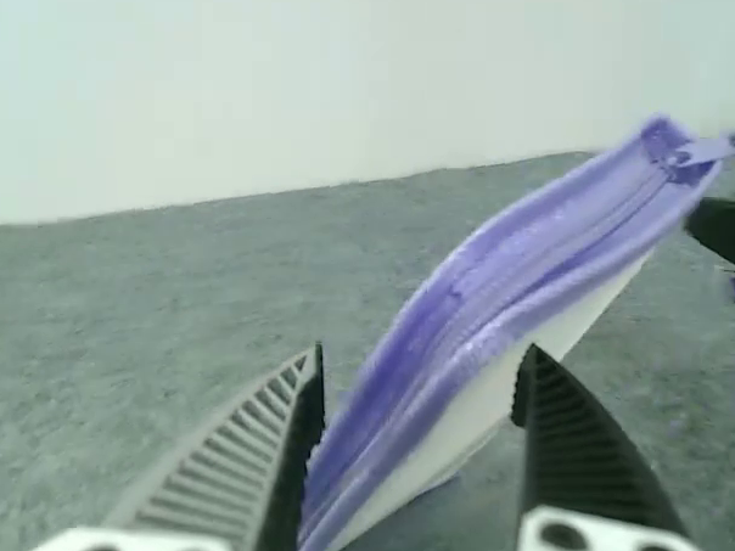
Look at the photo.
- depth check: the spot at column 12, row 145 beyond the spot at column 318, row 67?
- No
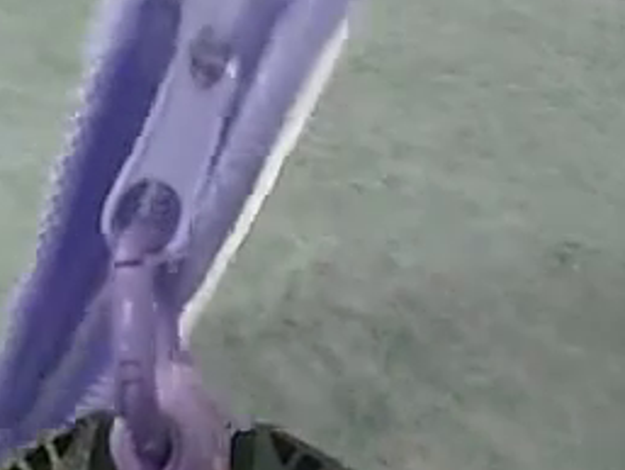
- depth check: the spot at column 594, row 420 beyond the spot at column 567, row 132?
- No
